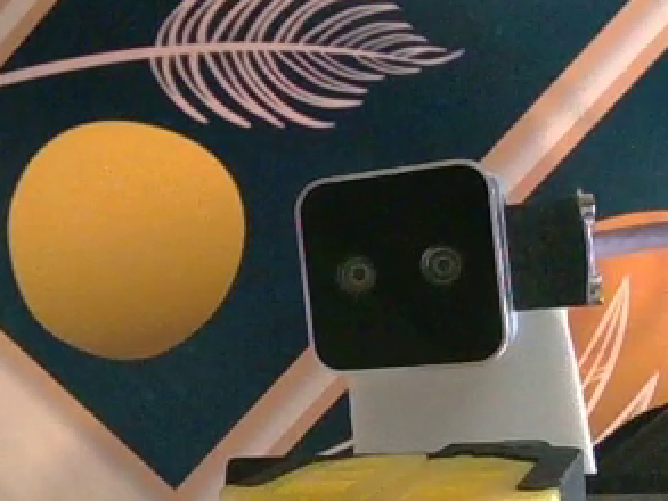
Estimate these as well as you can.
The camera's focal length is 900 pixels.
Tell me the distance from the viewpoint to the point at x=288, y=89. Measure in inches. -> I'd say 26.0 in.
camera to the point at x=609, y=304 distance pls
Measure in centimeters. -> It's roughly 66.0 cm from the lens.
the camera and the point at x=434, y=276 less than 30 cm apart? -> Yes.
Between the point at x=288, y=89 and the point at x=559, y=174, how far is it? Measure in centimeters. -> Close to 20.4 cm.
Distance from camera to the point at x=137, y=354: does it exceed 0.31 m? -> Yes.
